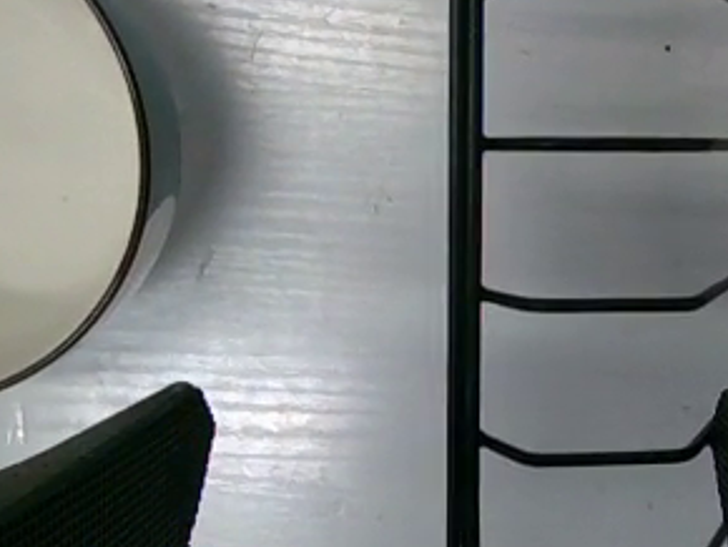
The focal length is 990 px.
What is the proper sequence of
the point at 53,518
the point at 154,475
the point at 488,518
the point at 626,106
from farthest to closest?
the point at 488,518
the point at 626,106
the point at 154,475
the point at 53,518

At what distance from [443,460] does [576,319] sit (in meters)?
0.06

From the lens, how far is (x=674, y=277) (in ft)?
0.88

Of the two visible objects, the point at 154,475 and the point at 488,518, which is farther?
the point at 488,518

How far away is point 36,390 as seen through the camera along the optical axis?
29.2 centimetres

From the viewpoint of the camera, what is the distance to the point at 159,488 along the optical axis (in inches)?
5.19

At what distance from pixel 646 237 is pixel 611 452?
0.207 feet

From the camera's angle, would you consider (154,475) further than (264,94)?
No

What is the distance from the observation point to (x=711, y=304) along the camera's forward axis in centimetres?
26.8

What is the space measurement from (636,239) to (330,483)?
0.367ft

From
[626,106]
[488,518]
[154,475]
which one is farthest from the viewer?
[488,518]

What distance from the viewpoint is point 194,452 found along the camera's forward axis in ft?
0.48

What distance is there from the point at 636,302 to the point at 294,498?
4.46 inches

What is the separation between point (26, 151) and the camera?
279 millimetres

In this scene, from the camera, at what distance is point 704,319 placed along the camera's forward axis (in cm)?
26.9

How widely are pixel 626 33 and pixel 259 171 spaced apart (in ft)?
0.35

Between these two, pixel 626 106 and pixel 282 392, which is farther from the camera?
pixel 282 392

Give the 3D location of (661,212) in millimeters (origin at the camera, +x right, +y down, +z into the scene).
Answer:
(83, -17, 266)

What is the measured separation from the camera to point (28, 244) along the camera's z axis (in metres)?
0.28

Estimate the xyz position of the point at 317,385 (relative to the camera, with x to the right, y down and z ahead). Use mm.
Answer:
(-12, 32, 283)

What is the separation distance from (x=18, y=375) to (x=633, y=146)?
16.4 centimetres

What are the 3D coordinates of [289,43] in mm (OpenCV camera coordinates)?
(-19, -62, 272)

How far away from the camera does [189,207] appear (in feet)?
0.92
